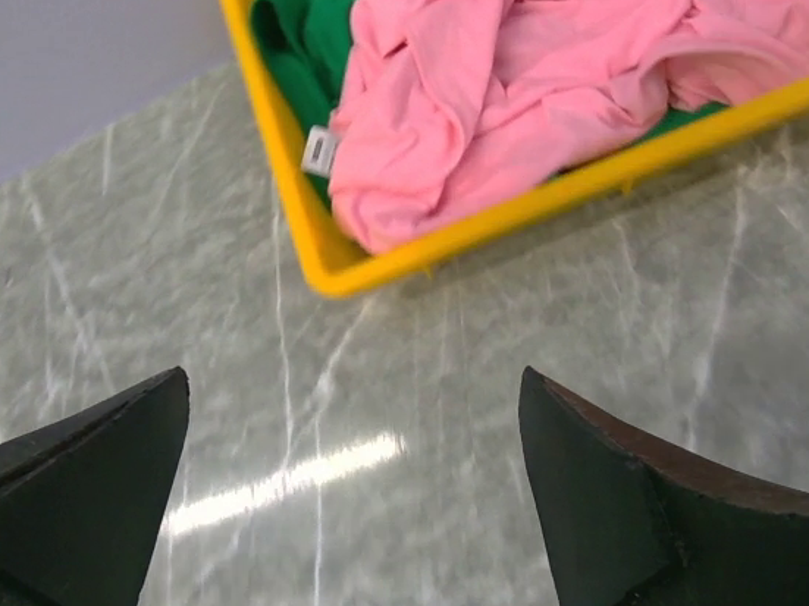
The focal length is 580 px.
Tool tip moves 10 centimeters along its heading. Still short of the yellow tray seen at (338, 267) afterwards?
Yes.

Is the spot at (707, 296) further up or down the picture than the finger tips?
Up.

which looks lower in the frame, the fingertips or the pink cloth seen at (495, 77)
The fingertips.

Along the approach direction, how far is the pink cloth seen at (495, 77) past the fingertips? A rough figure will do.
26 centimeters.

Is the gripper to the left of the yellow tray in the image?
No.

